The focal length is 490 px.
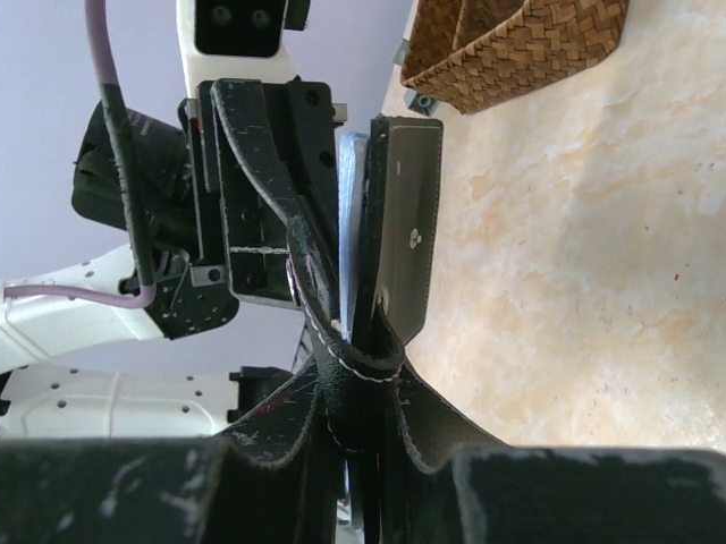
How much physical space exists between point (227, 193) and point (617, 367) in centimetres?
23.5

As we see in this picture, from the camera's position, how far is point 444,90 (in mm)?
447

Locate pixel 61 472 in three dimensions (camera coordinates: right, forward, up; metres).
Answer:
(-0.020, 0.033, -0.013)

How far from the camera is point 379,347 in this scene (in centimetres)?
9.9

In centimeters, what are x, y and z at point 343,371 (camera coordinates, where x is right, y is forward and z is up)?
(-0.4, 9.3, -1.9)

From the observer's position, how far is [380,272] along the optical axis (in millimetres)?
98

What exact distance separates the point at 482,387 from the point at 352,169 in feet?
1.066

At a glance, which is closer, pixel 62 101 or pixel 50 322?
pixel 50 322

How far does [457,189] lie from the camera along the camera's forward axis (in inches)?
19.17

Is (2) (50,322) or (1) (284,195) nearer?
(1) (284,195)

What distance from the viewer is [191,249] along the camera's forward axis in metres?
0.315

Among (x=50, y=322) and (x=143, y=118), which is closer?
(x=143, y=118)

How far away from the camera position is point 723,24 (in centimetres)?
26.6

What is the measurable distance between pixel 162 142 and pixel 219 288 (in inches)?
3.94

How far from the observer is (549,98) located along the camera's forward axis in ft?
1.273

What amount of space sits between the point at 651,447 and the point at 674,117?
0.188 m

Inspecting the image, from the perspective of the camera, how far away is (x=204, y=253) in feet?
0.785

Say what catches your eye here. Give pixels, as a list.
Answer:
- card holder (404, 227)
